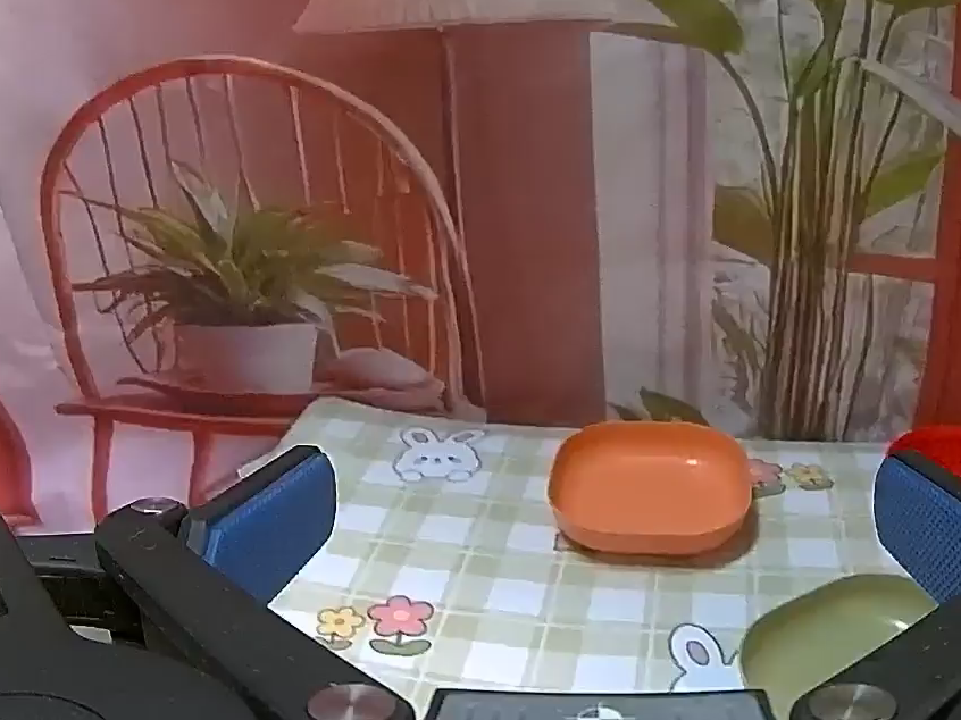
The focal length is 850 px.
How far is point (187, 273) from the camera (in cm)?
71.9
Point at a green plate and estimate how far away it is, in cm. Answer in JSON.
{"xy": [821, 631], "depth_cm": 47.8}
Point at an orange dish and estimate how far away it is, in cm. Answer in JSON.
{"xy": [651, 488], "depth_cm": 64.4}
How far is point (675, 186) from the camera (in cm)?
68.1
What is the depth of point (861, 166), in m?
0.660
